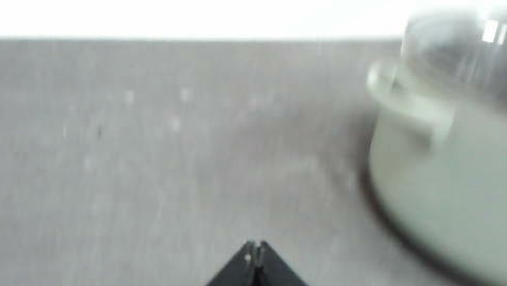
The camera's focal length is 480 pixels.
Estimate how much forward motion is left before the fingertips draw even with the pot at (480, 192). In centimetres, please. Still 16.0 cm.
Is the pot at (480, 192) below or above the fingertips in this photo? The pot at (480, 192) appears above the fingertips in the photo.
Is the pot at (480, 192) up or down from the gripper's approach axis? It's down.
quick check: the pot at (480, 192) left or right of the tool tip That's right.
